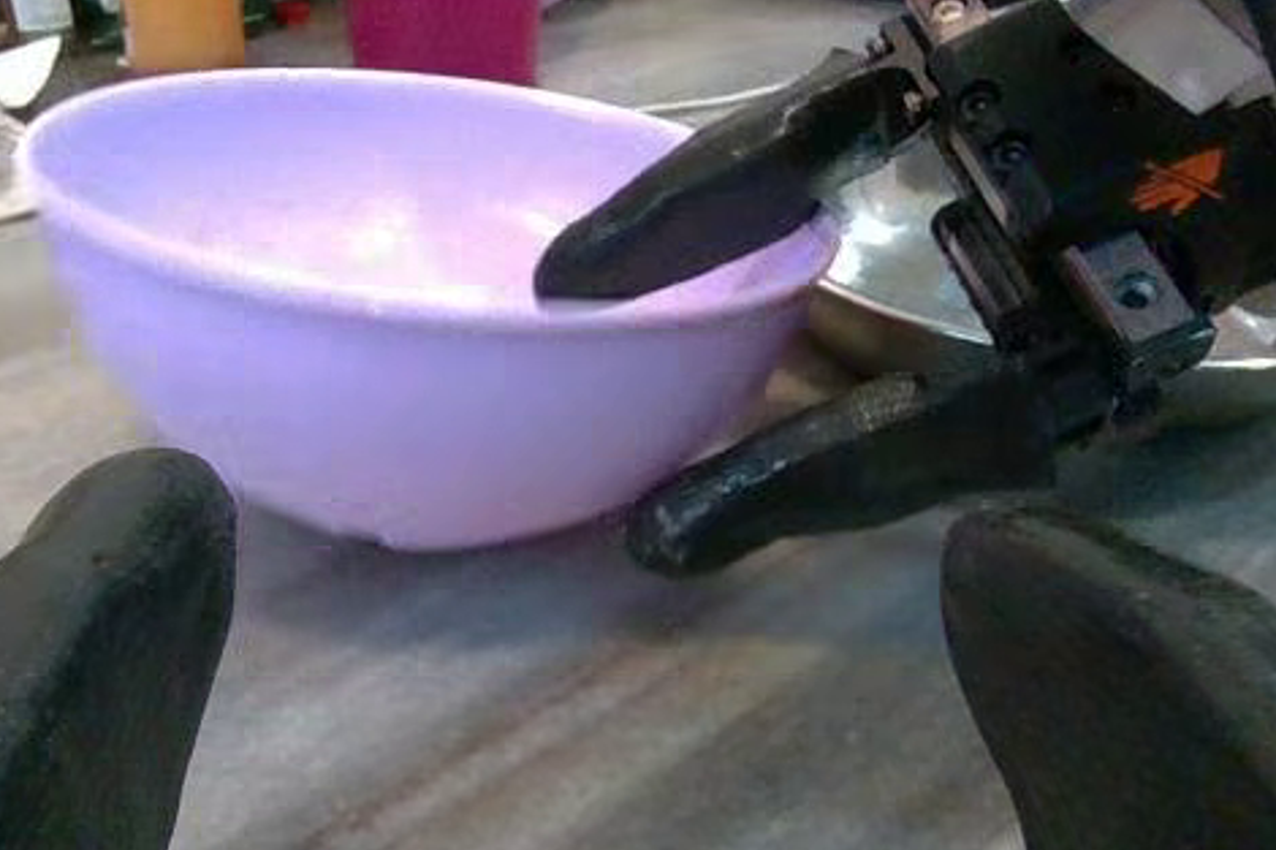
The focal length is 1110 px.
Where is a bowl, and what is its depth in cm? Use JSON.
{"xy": [297, 253], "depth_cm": 25.5}
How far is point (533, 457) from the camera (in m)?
0.168
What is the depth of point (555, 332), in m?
0.149
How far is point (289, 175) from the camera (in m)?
0.255
